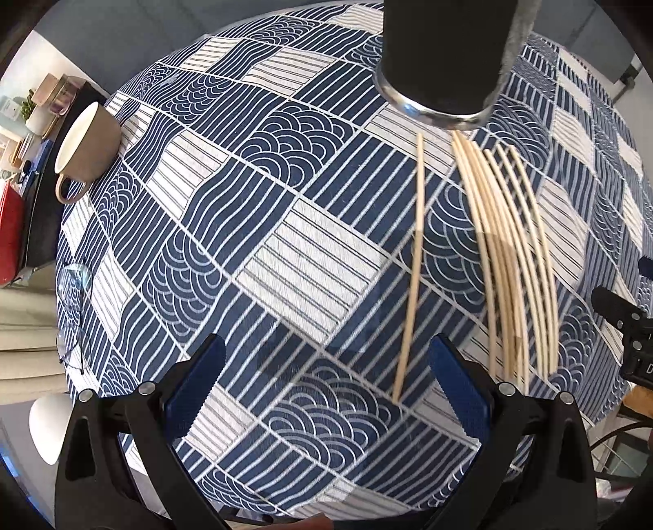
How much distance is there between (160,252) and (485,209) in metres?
0.257

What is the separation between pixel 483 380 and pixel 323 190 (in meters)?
0.148

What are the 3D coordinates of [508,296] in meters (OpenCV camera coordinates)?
(0.127, 0.021, 0.139)

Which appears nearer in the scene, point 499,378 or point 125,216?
point 499,378

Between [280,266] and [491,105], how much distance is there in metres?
0.219

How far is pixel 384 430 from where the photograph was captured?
0.460 ft

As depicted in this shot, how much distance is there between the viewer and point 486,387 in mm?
66

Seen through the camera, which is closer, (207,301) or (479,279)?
(479,279)

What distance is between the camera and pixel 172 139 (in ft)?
0.641

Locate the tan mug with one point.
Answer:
[84, 151]

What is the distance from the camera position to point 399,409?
14.2cm

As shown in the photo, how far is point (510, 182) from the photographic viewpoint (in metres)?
0.153

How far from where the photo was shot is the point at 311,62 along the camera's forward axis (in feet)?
0.631

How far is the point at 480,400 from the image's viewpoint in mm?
62

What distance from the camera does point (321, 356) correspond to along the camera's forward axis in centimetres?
15.3

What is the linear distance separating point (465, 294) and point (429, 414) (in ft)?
0.280

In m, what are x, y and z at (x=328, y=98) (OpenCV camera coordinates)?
(0.003, -0.144, 0.181)
